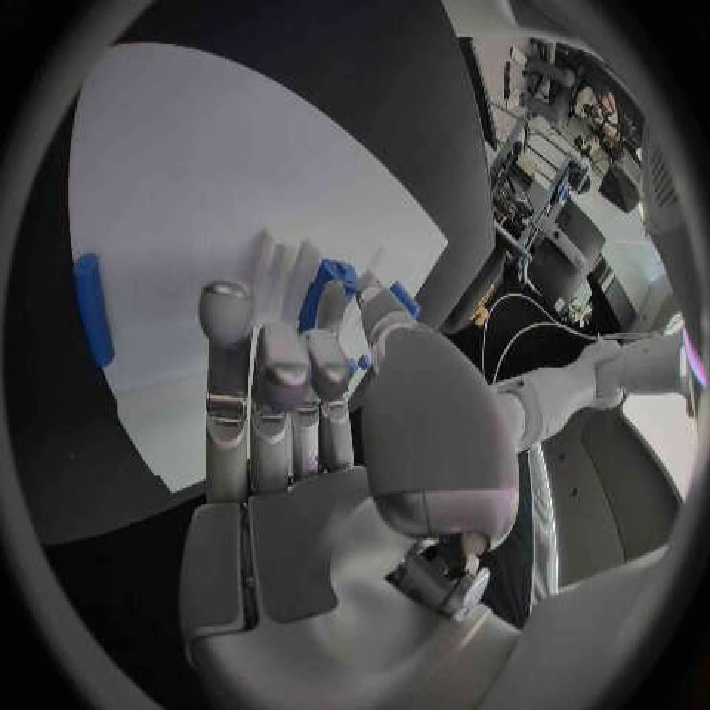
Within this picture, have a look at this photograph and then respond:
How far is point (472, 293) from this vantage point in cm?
119.4

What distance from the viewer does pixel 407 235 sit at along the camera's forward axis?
199 millimetres

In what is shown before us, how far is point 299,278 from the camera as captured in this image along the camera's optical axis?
0.148 m

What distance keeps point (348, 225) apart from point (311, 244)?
0.033 metres

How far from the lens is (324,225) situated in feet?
0.430

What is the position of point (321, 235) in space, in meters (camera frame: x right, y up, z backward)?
(-0.021, 0.071, -0.136)

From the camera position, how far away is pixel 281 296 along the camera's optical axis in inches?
5.38

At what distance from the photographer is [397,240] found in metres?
0.192

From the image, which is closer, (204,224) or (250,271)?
(204,224)

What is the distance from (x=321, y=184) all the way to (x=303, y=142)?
26mm

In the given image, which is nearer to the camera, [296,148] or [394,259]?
[296,148]

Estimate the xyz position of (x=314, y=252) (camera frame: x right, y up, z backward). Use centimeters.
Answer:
(-2.7, 6.3, -14.2)

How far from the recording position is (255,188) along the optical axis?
0.284 feet

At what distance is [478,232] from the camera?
0.341 metres

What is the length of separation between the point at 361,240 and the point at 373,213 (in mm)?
21

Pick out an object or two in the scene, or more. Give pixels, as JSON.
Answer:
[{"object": "cylinder", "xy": [92, 309]}]

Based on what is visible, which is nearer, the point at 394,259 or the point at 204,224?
the point at 204,224

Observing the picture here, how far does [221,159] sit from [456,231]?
1.071 feet
